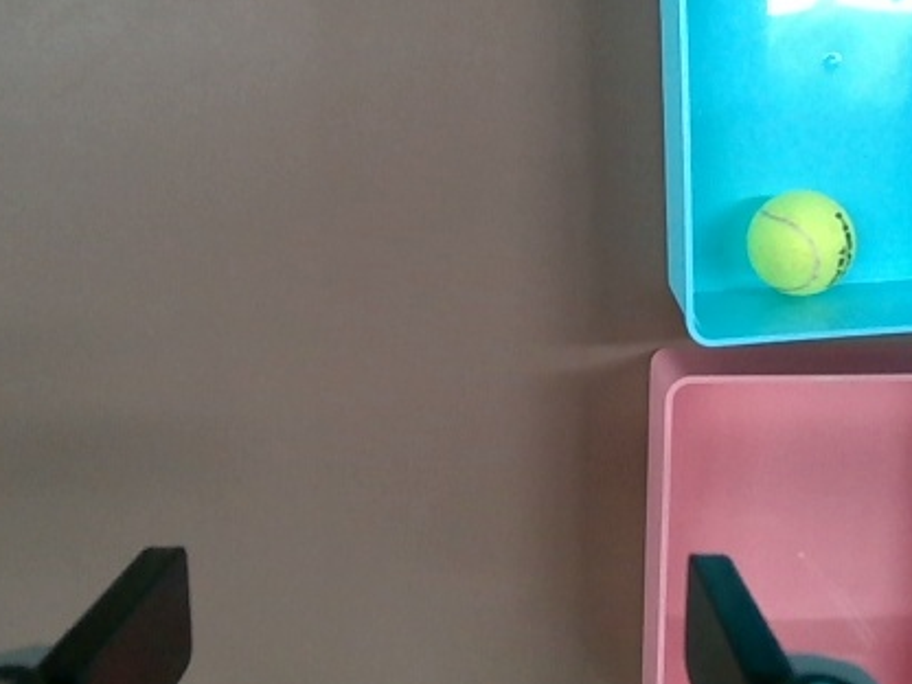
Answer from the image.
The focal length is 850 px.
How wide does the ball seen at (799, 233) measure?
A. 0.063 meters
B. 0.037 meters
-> A. 0.063 meters
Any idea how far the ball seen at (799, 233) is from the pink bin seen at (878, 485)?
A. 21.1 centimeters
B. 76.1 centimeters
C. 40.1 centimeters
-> A. 21.1 centimeters
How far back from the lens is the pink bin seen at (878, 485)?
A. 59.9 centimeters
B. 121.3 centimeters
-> A. 59.9 centimeters
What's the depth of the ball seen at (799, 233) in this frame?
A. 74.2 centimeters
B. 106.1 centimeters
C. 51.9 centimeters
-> C. 51.9 centimeters
